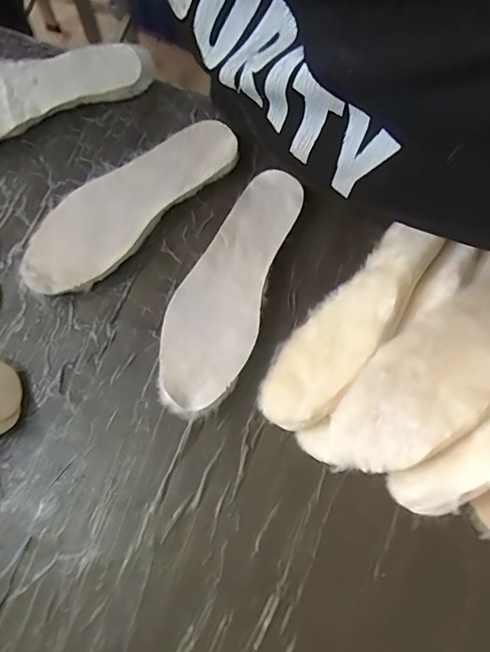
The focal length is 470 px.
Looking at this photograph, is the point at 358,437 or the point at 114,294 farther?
the point at 114,294

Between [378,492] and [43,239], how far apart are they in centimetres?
43.9

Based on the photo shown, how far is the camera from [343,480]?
1.529 feet

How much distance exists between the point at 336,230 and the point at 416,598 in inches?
14.76

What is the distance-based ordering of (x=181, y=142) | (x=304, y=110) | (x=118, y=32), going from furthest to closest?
1. (x=118, y=32)
2. (x=181, y=142)
3. (x=304, y=110)

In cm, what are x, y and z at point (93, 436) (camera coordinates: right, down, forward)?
(-15.4, 11.2, 47.9)

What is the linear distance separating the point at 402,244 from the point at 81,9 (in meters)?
1.098

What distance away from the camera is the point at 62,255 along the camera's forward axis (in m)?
0.501

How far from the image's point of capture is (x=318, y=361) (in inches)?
17.85

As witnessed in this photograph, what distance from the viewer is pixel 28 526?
454 millimetres

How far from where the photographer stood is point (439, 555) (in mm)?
450

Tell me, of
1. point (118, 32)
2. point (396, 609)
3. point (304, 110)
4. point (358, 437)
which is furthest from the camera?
point (118, 32)

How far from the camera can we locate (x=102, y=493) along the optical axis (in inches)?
18.27

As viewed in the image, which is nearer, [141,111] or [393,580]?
[393,580]

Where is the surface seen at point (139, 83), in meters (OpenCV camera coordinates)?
(-0.124, -0.285, 0.550)

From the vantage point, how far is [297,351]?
0.476 m

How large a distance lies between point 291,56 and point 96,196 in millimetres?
330

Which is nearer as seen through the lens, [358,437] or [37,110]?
[358,437]

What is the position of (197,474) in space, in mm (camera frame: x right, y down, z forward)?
(-47, 148, 466)

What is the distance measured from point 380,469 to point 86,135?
487 millimetres

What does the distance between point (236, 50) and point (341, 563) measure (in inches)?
17.28

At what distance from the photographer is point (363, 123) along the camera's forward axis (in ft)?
0.785

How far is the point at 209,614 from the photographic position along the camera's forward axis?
1.428ft
